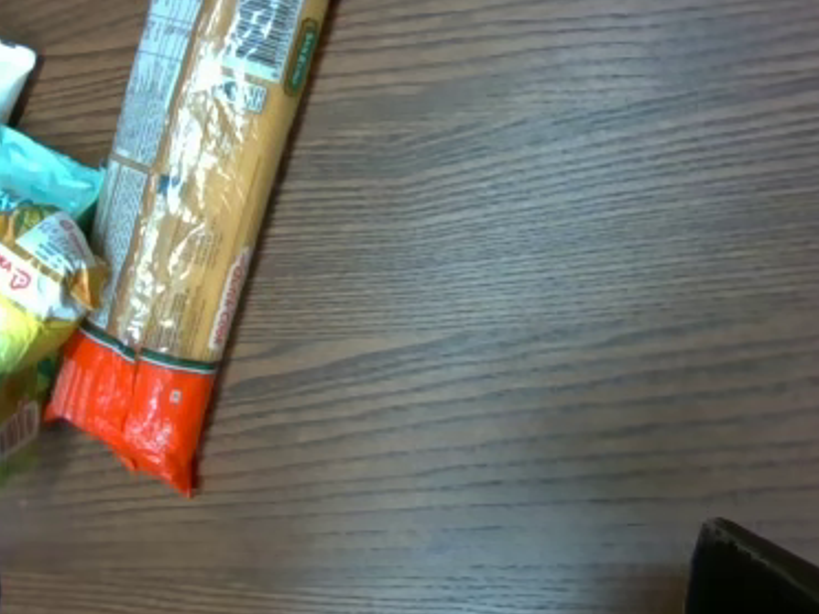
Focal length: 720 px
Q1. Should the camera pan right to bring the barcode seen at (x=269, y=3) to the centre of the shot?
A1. no

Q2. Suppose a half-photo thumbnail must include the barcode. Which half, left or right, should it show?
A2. left

